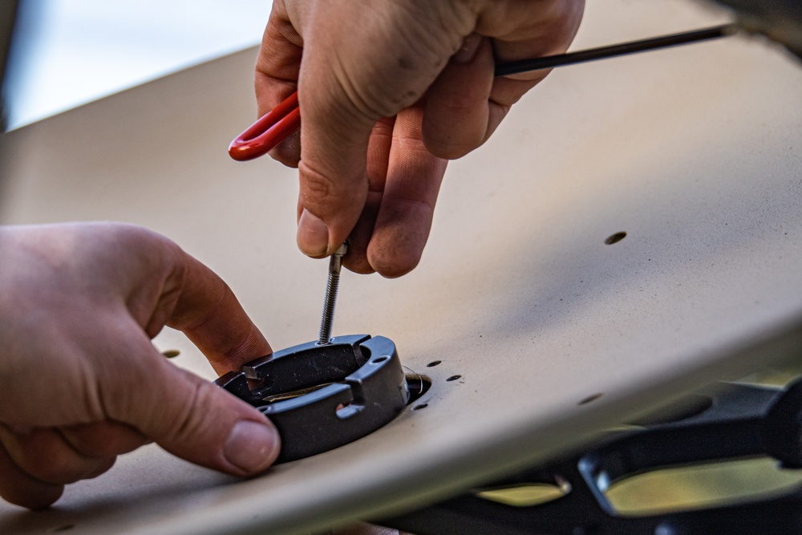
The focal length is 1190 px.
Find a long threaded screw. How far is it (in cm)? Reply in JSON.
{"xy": [331, 294], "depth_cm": 48.4}
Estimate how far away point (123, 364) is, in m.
0.388
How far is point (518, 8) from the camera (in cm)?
44.1
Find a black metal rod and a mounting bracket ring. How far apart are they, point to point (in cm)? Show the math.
Black metal rod: pixel (613, 50), depth: about 40.7 cm
Mounting bracket ring: pixel (323, 391), depth: about 41.8 cm
Difference across the image: about 15.4 cm
Depth difference = 41.8 - 40.7 = 1.1 cm
Total distance = sqrt(difference across the image^2 + depth difference^2) = sqrt(15.4^2 + 1.1^2) = 15.4 cm
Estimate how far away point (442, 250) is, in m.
0.537
